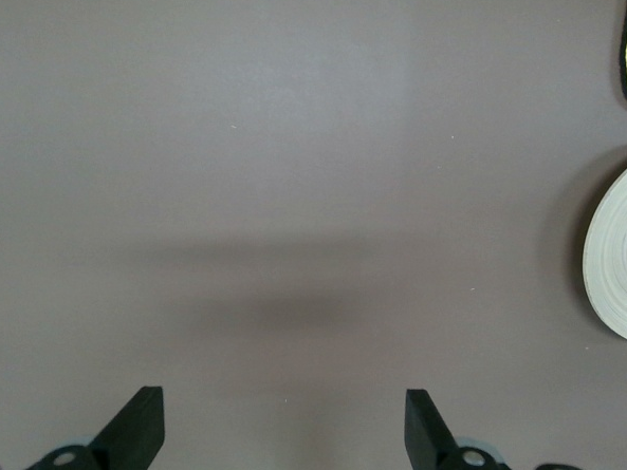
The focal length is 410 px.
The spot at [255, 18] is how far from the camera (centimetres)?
Roughly 49.1 centimetres from the viewpoint.
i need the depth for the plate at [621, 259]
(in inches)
About 22.2 inches from the camera.
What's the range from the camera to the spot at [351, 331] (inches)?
Its depth is about 22.6 inches.
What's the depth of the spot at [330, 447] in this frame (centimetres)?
It's about 60.8 centimetres away.
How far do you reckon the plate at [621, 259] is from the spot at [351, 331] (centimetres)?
Just about 38.6 centimetres.
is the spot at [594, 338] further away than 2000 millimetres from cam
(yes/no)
No
